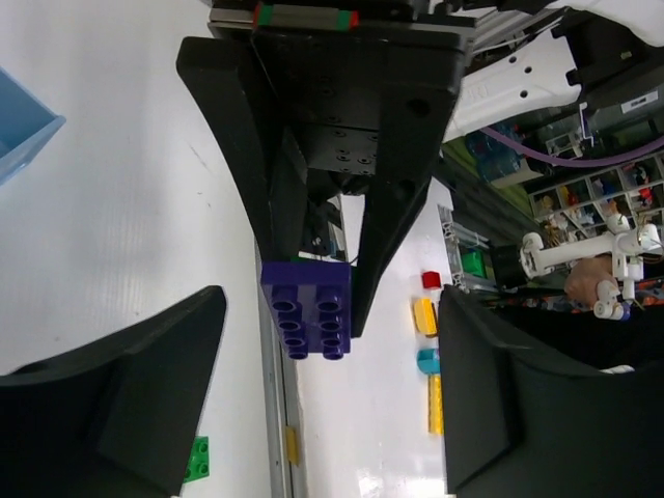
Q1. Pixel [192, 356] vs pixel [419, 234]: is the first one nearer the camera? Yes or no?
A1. Yes.

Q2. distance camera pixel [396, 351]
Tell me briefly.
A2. Around 645 mm.

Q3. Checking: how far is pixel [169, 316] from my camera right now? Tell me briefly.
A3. Depth: 112 mm.

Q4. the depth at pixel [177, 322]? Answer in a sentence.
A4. I'd estimate 108 mm.

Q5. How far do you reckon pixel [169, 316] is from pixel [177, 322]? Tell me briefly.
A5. approx 6 mm

